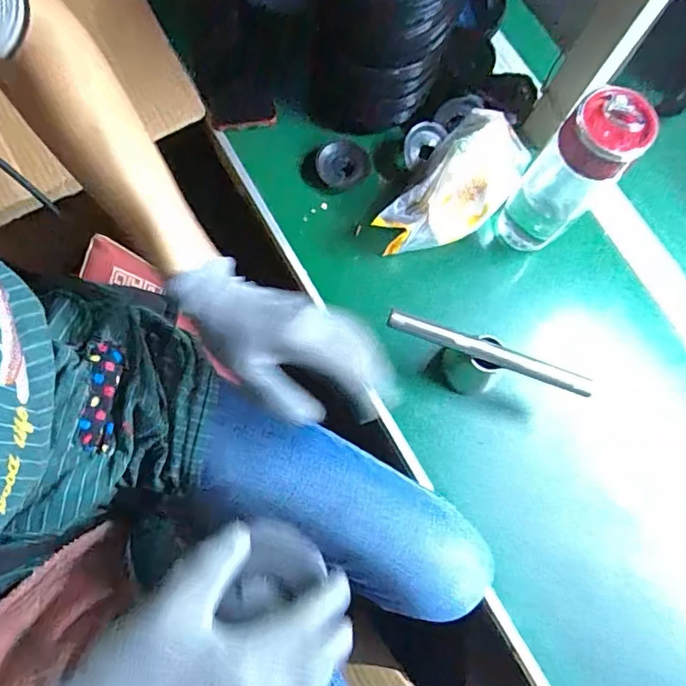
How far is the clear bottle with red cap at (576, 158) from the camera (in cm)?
50.3
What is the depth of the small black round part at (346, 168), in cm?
59.2
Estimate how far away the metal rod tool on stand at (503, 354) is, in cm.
51.3
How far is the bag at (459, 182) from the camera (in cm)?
56.5
